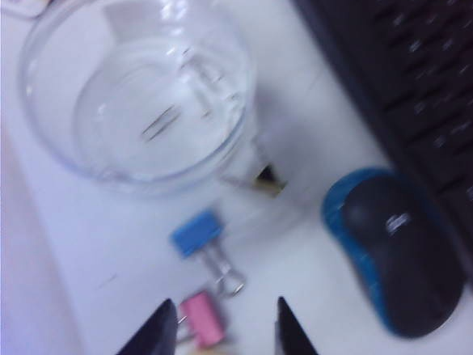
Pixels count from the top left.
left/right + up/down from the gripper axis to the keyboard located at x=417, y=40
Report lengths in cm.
It's 10.2 cm right and 2.5 cm up in the gripper's frame.
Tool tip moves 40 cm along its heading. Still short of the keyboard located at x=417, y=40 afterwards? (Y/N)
N
